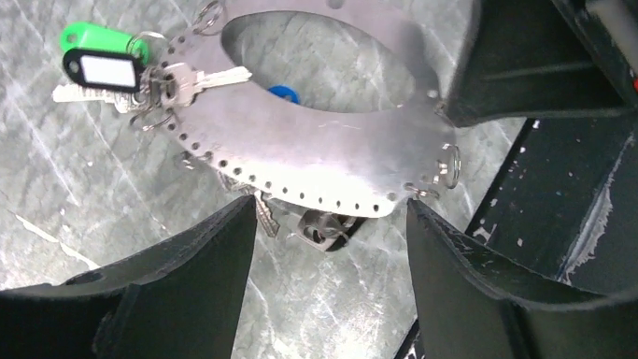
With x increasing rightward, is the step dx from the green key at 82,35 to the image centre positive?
Yes
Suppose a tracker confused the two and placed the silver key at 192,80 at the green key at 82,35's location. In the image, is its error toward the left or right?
Left
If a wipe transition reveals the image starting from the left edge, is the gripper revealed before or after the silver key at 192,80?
After
